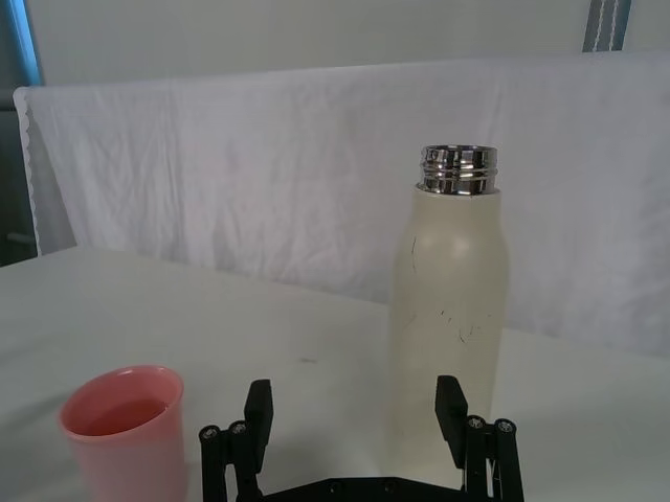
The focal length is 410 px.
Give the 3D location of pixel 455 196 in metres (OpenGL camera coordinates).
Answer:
(0.060, 0.032, -0.211)

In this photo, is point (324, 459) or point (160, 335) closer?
point (324, 459)

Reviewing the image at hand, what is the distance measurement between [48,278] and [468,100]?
68.9 cm

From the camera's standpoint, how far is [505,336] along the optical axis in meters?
0.484

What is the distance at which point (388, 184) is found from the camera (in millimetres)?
573

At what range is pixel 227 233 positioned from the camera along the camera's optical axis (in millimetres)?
732

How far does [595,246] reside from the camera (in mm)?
488

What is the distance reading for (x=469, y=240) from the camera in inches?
8.23

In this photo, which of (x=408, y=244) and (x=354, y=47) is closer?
(x=408, y=244)

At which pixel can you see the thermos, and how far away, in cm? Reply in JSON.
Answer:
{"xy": [450, 293], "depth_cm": 21.5}

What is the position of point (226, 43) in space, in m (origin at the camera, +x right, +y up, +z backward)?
(-0.233, 0.448, -0.854)

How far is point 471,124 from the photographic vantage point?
1.648 feet

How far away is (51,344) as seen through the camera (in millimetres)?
472

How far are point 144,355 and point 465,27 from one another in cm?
68.3

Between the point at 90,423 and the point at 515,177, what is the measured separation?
0.487 meters

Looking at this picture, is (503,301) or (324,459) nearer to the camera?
(503,301)

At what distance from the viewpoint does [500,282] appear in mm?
213

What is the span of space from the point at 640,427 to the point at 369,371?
0.769 feet
